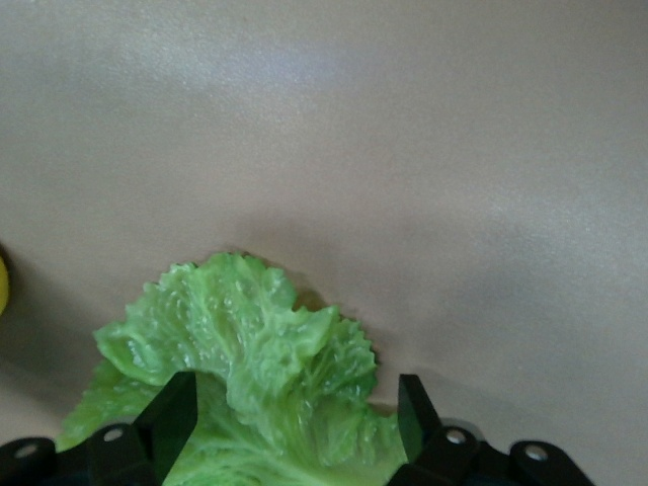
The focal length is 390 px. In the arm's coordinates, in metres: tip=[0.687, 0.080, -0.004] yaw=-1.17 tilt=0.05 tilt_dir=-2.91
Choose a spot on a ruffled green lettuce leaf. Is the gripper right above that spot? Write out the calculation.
Ruffled green lettuce leaf: at (254, 354)
Going straight down, the gripper lands at: (300, 387)
Gap right in the image: about -0.015 m
Gap up in the image: about 0.025 m
Image right, in the arm's axes = (cos(yaw), sin(yaw)) = (cos(-1.17), sin(-1.17)) = (0.390, -0.921)
Image up, in the arm's axes = (-sin(yaw), cos(yaw)) = (0.921, 0.390)
Move = gap right * image right + gap up * image up = -0.015 * (0.390, -0.921) + 0.025 * (0.921, 0.390) = (0.017, 0.024) m
Goal = tip + move = (0.687, 0.080) + (0.017, 0.024) = (0.704, 0.104) m
Distance to move = sqrt(0.017^2 + 0.024^2) = 0.029 m
Lined up (within 0.02 m)? 0.029 >= 0.02, so no
